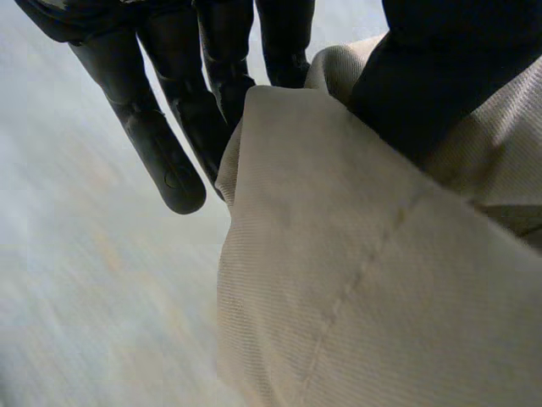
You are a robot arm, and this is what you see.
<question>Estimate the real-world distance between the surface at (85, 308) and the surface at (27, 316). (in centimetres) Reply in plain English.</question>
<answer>Roughly 9.1 cm in a straight line.</answer>
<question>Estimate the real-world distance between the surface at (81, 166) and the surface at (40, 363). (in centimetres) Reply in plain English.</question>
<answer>Roughly 33.3 cm in a straight line.</answer>
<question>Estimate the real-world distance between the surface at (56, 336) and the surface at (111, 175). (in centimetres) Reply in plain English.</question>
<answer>Roughly 28.1 cm in a straight line.</answer>
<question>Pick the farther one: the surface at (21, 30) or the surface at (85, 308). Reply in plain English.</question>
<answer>I think the surface at (21, 30).</answer>
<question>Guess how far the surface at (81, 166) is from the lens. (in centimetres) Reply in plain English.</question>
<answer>Roughly 61.5 cm.</answer>
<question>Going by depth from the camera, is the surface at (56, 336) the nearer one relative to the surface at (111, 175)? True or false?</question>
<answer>true</answer>
